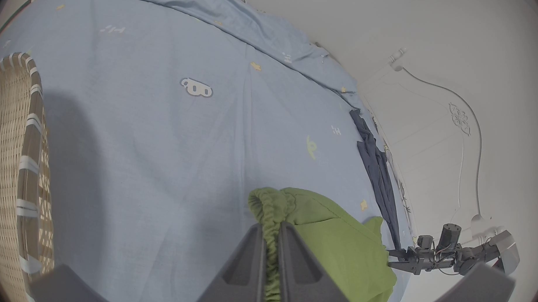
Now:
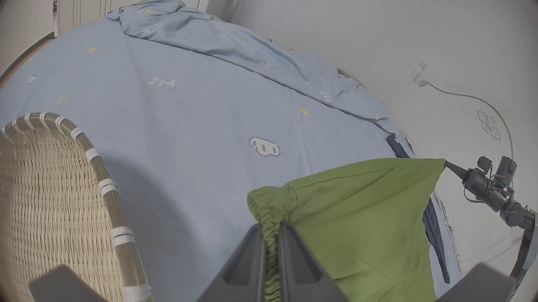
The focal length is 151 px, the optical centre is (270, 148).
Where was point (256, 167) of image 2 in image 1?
[181, 104]
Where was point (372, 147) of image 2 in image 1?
[330, 115]
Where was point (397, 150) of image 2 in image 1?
[359, 124]
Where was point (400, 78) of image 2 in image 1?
[376, 60]
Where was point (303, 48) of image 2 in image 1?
[282, 16]
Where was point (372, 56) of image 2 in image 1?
[353, 35]
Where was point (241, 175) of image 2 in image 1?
[162, 109]
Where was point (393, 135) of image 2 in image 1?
[358, 110]
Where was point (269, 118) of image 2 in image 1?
[211, 64]
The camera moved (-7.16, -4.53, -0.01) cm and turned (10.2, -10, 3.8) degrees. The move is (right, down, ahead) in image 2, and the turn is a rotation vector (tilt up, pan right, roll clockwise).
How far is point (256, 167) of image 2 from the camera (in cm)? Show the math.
Same point in image 1: (181, 104)
Lens distortion: too large to triangulate
Estimated depth ≈ 21.1 cm
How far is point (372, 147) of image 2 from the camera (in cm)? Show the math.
Same point in image 1: (330, 115)
Lens distortion: too large to triangulate
Estimated depth ≈ 46.2 cm
